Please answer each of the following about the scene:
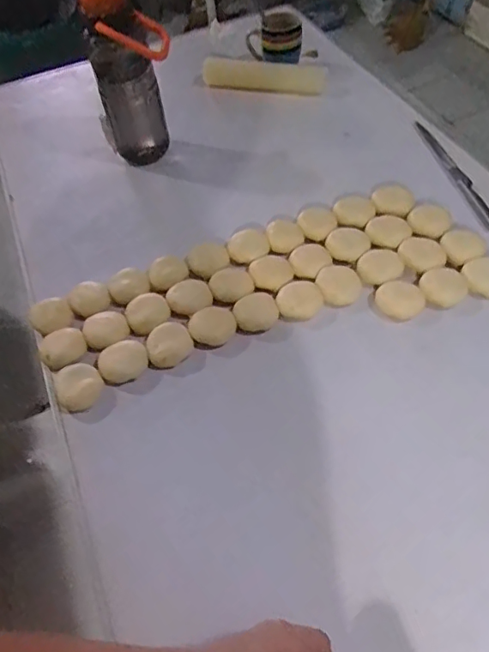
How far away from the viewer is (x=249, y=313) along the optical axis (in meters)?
0.726

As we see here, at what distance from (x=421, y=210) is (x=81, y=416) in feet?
1.969

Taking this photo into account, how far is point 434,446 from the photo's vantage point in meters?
0.603

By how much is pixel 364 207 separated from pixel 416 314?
21.7 cm

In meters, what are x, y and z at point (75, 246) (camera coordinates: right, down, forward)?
(-0.291, -0.137, 0.884)

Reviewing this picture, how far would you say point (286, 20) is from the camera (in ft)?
3.452

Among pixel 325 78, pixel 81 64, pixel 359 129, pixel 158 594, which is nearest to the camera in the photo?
pixel 158 594

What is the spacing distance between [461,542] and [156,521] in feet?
1.149

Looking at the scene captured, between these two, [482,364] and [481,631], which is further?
[482,364]

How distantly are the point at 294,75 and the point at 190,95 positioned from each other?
0.233 metres

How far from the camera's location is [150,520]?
623mm

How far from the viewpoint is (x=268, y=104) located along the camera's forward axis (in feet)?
3.561

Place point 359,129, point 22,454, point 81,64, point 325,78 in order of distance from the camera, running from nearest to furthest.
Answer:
point 359,129 < point 325,78 < point 81,64 < point 22,454

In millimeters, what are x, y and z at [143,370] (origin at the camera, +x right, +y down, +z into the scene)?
(-136, 60, 685)

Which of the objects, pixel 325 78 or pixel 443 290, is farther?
pixel 325 78

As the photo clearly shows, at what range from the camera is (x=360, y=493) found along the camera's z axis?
0.583 metres

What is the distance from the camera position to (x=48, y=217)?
94.5 centimetres

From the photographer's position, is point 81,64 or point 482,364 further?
point 81,64

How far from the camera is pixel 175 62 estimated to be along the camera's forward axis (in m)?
1.300

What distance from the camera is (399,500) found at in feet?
1.861

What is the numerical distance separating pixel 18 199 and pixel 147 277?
0.381 metres

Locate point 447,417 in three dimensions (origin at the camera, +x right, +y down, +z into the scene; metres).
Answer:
(0.248, 0.112, 0.620)

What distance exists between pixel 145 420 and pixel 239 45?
105.2 cm
